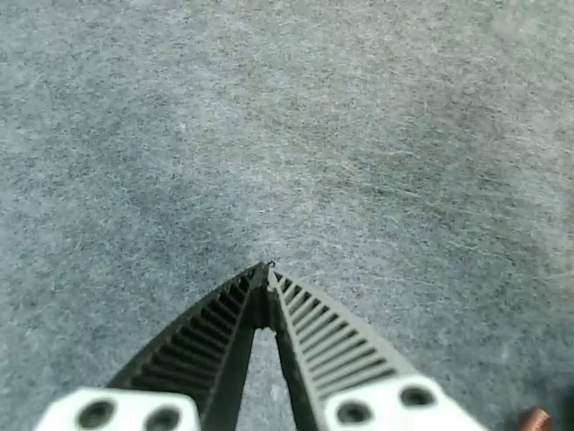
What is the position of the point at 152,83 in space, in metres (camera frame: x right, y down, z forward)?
(-0.077, -0.077, 0.235)

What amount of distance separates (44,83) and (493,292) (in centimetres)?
26.3

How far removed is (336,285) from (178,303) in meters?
0.073

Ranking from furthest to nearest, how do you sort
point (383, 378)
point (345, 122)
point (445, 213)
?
point (345, 122), point (445, 213), point (383, 378)

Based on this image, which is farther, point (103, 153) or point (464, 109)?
point (464, 109)

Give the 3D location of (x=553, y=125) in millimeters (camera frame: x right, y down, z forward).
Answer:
(157, -53, 239)

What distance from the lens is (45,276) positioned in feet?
0.601

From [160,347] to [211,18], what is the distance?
0.755 ft

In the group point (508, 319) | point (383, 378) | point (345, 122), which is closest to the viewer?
point (383, 378)

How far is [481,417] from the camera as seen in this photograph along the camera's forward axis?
170 mm

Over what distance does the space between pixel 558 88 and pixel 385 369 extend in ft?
0.820

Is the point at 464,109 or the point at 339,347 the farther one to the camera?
the point at 464,109

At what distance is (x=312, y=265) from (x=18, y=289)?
0.434 ft

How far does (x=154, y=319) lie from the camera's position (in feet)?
0.586

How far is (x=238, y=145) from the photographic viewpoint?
220 millimetres

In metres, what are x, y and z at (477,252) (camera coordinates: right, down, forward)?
(0.095, 0.018, 0.201)

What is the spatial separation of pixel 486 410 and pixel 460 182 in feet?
0.363

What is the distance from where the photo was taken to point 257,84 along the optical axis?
0.784 ft

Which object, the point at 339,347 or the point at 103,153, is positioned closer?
the point at 339,347

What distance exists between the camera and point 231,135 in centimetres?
22.3

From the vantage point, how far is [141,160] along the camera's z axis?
8.37 inches

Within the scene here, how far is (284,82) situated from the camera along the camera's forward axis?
241 millimetres

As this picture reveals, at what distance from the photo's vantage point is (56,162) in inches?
8.21
